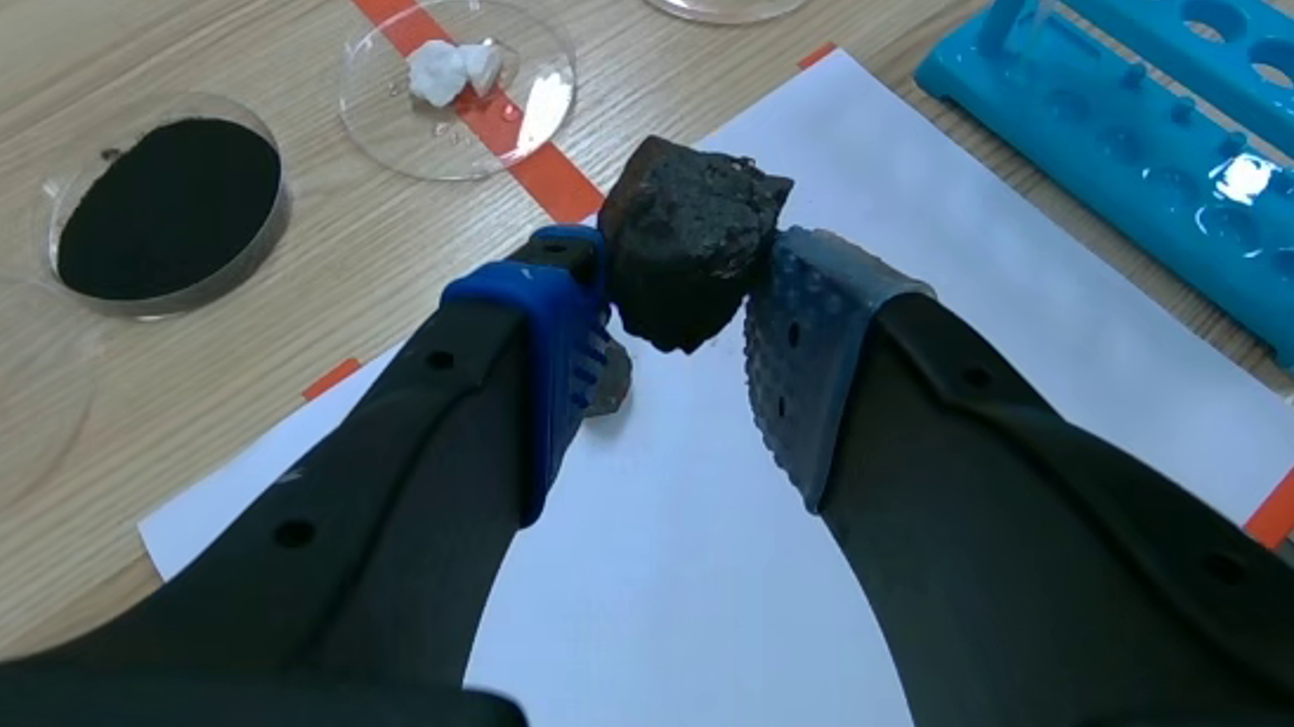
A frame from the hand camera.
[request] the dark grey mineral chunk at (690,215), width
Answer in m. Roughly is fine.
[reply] My estimate is 0.02 meters.
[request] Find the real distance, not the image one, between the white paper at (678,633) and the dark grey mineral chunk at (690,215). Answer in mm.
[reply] Straight line: 169 millimeters.
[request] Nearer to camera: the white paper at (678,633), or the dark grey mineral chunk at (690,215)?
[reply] The dark grey mineral chunk, I think.
